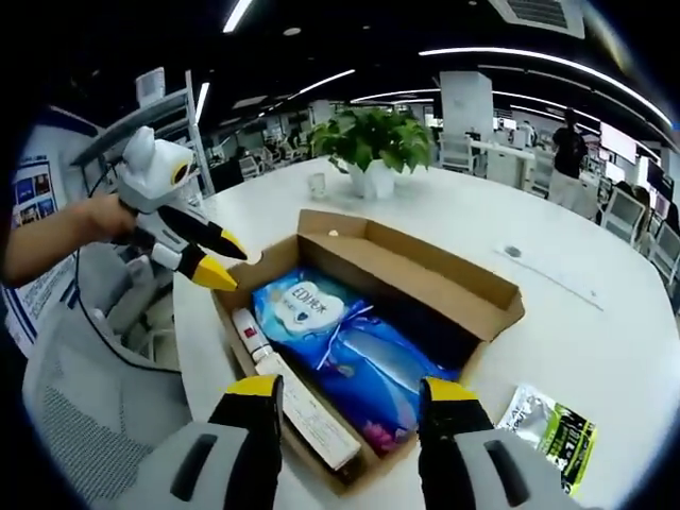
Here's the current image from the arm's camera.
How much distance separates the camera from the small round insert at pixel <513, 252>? The camera is 14.8in from the small round insert at pixel <513, 252>.
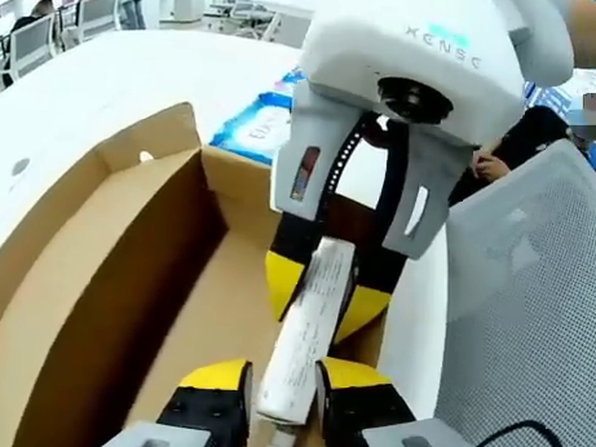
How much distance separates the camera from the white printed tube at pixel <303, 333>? The camera is 5.4in from the white printed tube at pixel <303, 333>.
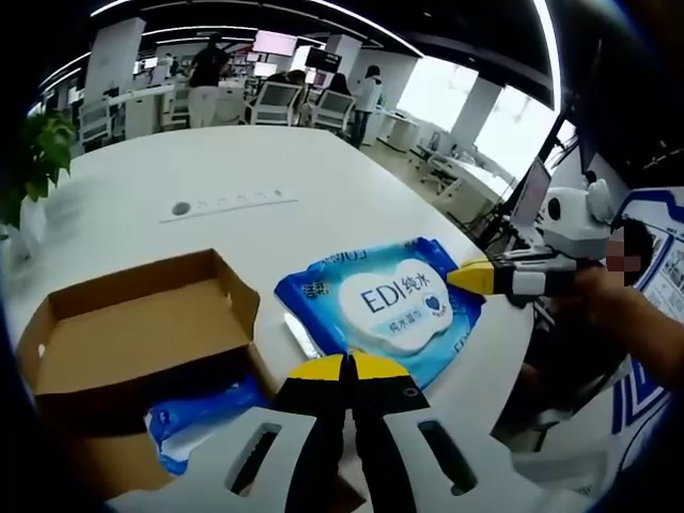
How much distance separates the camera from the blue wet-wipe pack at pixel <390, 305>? The camera is 6.1in from the blue wet-wipe pack at pixel <390, 305>.
